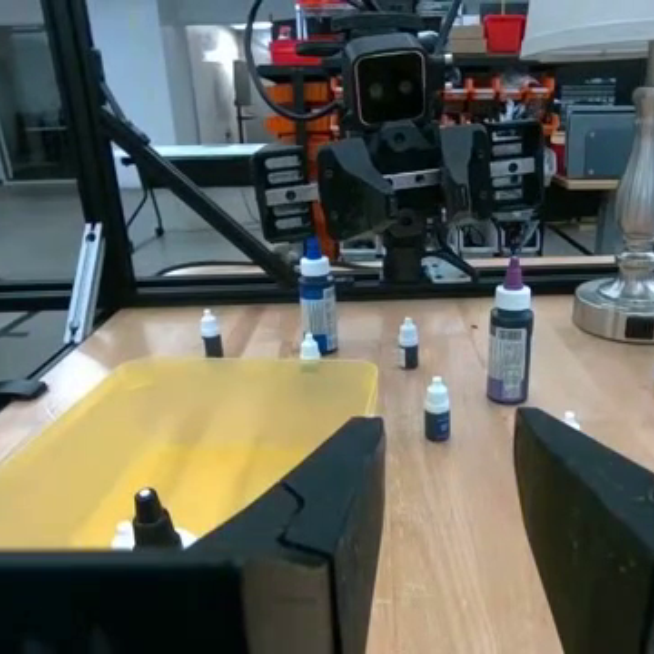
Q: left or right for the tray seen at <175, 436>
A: Left.
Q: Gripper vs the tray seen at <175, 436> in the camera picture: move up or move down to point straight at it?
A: Down.
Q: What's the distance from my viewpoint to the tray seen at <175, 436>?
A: 0.44 m.
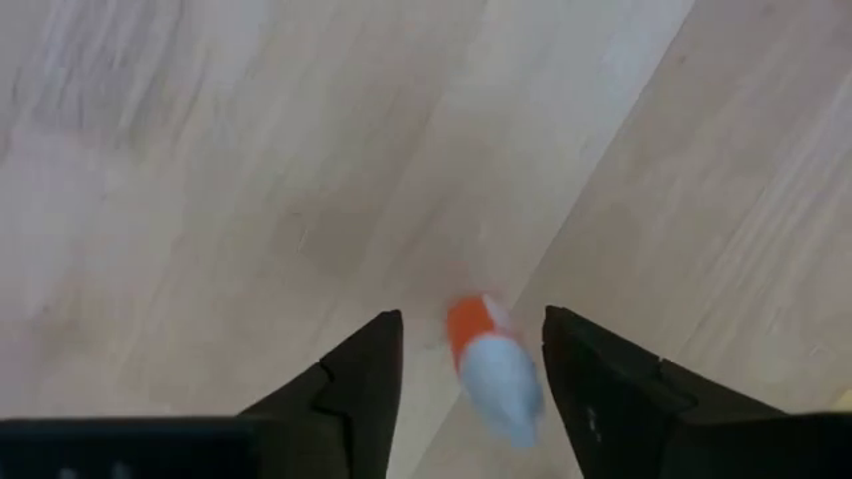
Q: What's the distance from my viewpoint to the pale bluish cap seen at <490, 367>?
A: 0.10 m.
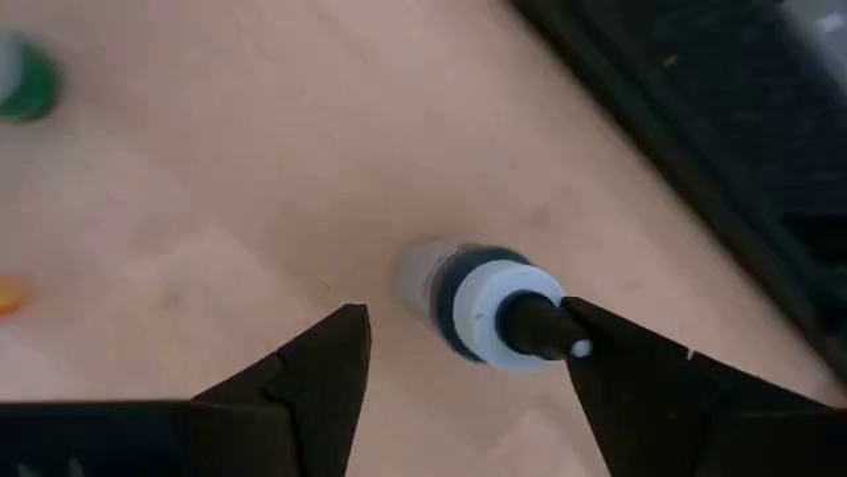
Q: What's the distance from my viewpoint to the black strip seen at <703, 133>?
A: 0.18 m.
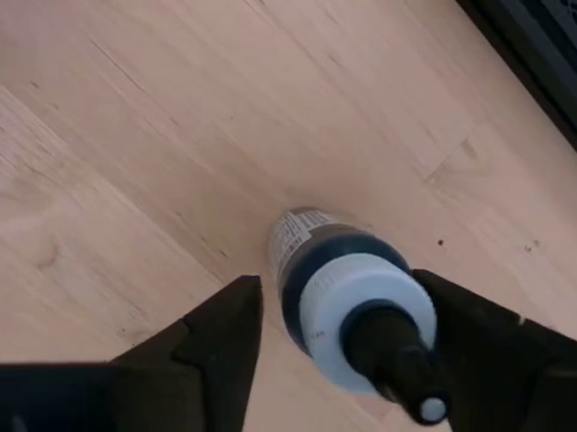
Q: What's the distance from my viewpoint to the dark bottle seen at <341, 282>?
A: 0.07 m.
